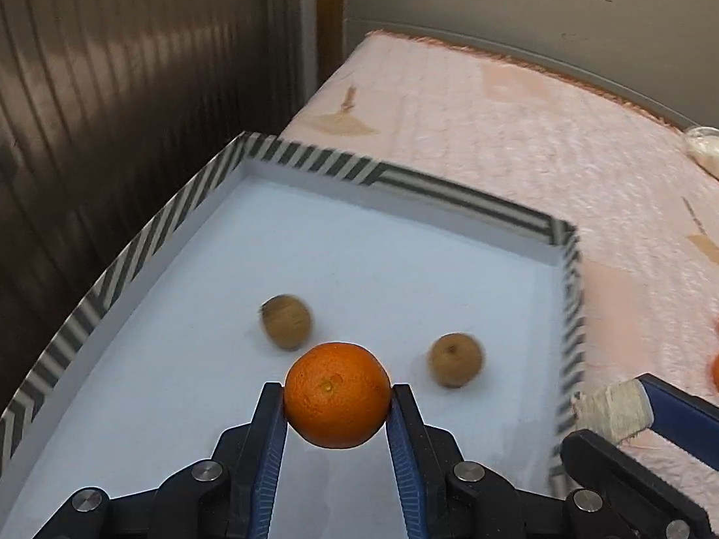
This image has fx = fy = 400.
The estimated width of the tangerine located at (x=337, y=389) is three centimetres.
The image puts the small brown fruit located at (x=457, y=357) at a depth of seventeen centimetres.
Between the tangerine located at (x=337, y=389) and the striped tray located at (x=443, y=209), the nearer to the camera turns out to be the tangerine.
